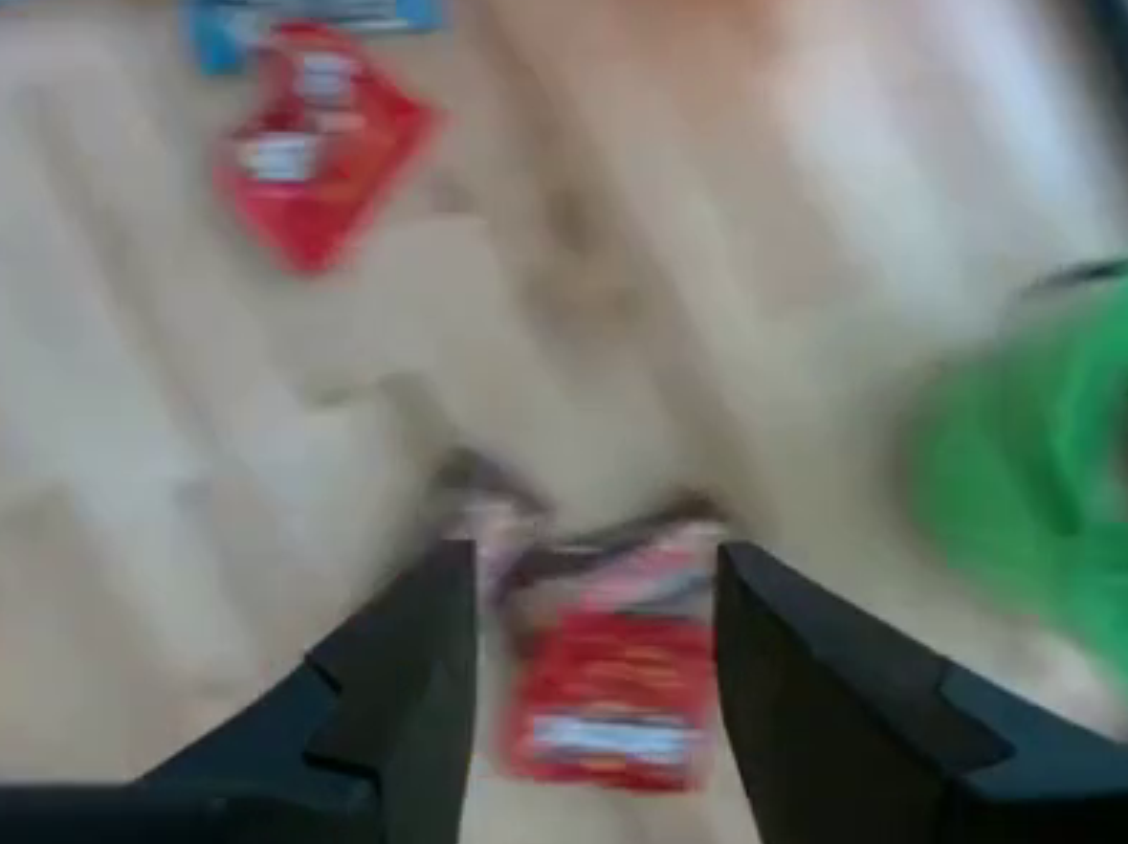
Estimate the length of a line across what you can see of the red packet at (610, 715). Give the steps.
Real size ~ 6.4 cm
Edges: (605, 783), (619, 617)
Size in pixels = sqrt((619 - 605)**2 + (783 - 617)**2) = 167 px
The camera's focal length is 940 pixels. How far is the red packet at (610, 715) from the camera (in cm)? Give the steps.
Depth = focal length * real size / size in pixels = 940 * 6.4 / 167 = 36.0 cm
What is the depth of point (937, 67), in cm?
38.7
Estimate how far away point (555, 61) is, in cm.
36.2
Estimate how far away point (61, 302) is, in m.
0.334
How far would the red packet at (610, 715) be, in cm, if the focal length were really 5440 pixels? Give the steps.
Depth = focal length * real size / size in pixels = 5440 * 6.4 / 167 = 208.5 cm
